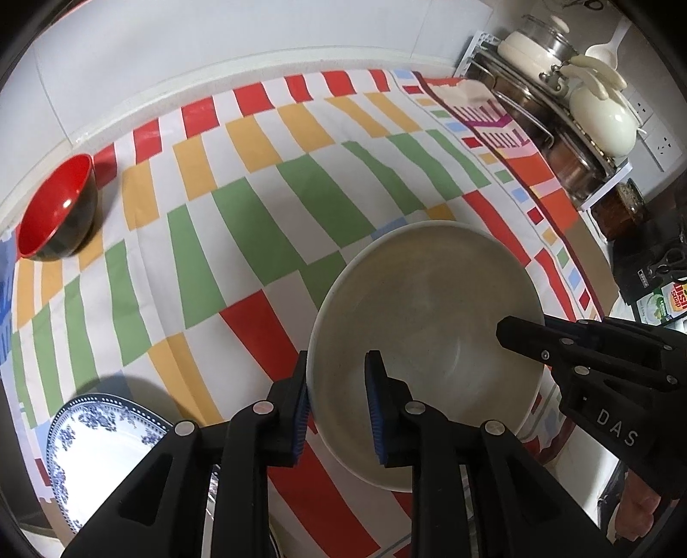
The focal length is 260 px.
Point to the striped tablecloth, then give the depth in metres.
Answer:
(266,206), 0.218 metres

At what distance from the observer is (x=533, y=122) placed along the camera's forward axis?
322 mm

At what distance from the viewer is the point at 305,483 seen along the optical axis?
0.476 ft

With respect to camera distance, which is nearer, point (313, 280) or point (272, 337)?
point (272, 337)

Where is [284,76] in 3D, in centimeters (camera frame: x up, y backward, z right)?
(30.6, -27.6, -7.9)

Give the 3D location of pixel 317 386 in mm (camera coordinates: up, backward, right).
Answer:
(-36, -97, -9)

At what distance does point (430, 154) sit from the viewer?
0.284 meters

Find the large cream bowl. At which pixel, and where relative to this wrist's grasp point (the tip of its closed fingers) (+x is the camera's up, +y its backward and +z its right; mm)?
(425, 309), offset (24, -19, 50)

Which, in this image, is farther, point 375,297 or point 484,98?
point 484,98

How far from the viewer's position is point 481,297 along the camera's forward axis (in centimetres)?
14.0

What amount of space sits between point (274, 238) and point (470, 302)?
155mm

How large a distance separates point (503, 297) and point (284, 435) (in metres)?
0.132

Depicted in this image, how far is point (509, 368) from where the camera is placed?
12.9 cm

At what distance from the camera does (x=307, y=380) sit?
9.3cm

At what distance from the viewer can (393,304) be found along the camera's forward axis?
143mm

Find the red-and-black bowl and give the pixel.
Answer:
(56, 210)

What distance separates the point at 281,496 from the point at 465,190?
35.0 cm

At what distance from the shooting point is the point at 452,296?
0.146 meters

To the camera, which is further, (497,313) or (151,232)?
(151,232)

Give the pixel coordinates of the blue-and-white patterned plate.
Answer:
(99, 442)

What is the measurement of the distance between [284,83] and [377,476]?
0.422 m
